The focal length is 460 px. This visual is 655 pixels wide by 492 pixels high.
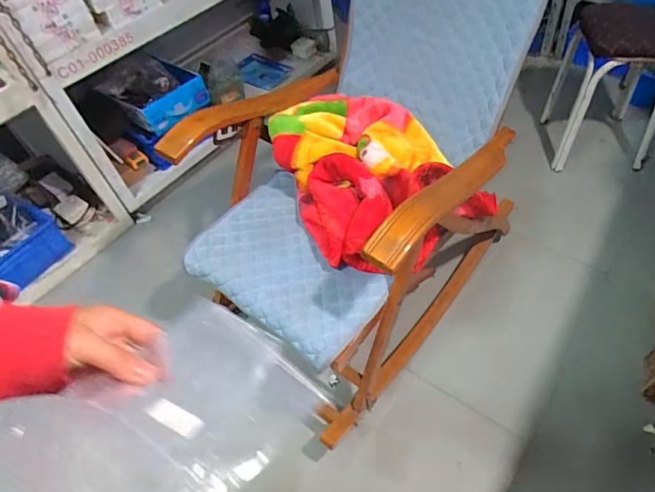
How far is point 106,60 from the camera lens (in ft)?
4.275

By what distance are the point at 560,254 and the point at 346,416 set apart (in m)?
0.961

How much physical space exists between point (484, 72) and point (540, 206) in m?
0.656

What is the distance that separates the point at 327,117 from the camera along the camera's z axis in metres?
1.097

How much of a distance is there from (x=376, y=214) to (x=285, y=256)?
232 mm

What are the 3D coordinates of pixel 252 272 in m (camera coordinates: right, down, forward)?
(-0.164, 0.059, 1.064)

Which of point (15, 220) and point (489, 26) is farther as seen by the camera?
point (15, 220)

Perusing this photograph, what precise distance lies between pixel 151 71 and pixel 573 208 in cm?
150.6

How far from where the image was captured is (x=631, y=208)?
1.485 meters

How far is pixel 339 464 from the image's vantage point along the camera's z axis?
3.889 ft

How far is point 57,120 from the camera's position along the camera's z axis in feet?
4.300

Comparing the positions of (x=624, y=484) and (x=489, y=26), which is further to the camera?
(x=489, y=26)

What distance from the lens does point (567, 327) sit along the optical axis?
147.7 centimetres

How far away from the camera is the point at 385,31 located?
1149 mm

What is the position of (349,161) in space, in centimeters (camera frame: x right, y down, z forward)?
(5.1, -18.8, 103.9)

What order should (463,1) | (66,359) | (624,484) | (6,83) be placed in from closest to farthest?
1. (66,359)
2. (624,484)
3. (463,1)
4. (6,83)

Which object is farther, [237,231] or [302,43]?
[302,43]

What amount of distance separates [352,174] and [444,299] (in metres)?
0.508

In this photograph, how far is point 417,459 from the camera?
114.3 cm

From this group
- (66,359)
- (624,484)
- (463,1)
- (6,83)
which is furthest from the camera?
(6,83)

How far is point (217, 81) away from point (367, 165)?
1.021m

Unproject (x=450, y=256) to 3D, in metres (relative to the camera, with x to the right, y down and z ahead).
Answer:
(0.372, 0.030, 1.365)

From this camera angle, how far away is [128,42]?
1322mm
